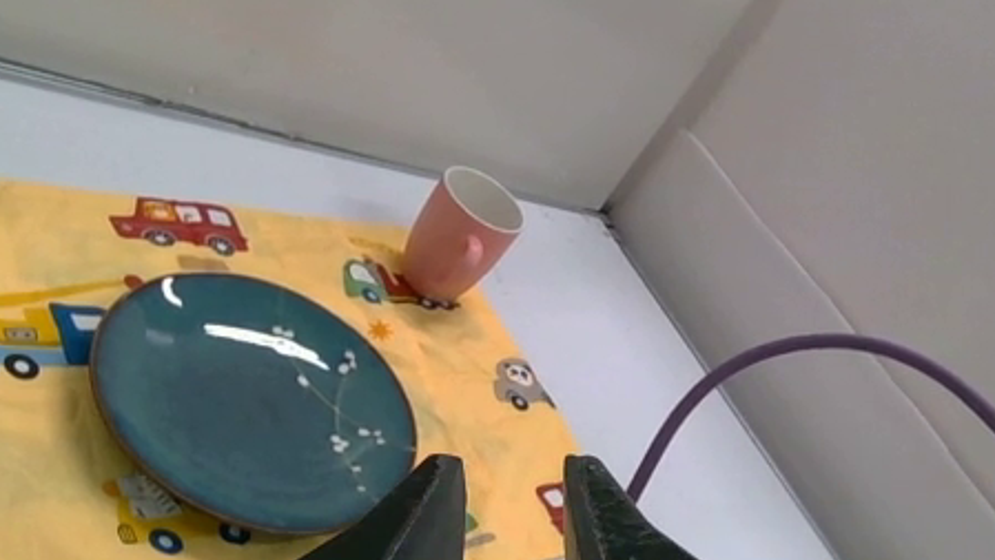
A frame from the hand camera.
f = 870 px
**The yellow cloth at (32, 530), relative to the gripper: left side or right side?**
That's left.

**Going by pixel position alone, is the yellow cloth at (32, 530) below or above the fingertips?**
The yellow cloth at (32, 530) appears below the fingertips in the camera image.

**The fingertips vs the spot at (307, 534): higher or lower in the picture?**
In the picture, the fingertips appear higher than the spot at (307, 534).

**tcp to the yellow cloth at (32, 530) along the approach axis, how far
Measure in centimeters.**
13.3 centimeters.

